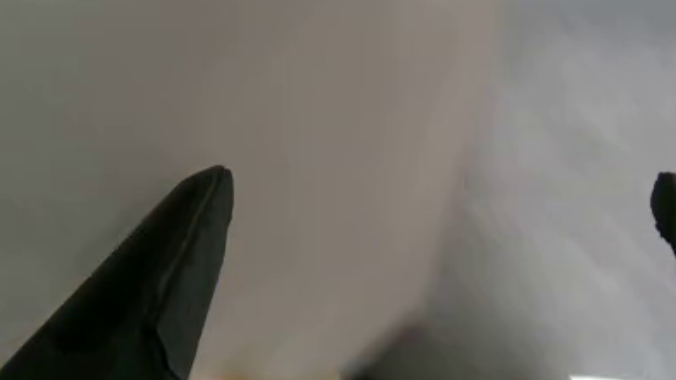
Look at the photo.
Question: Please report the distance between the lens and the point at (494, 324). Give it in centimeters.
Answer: Approximately 70.9 centimeters.

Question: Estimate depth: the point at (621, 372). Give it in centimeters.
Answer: Approximately 66.1 centimeters.

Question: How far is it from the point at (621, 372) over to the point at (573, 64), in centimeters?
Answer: Approximately 38.7 centimeters.

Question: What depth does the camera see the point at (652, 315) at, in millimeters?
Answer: Approximately 652 millimeters.

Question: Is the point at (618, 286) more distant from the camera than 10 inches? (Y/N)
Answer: Y.

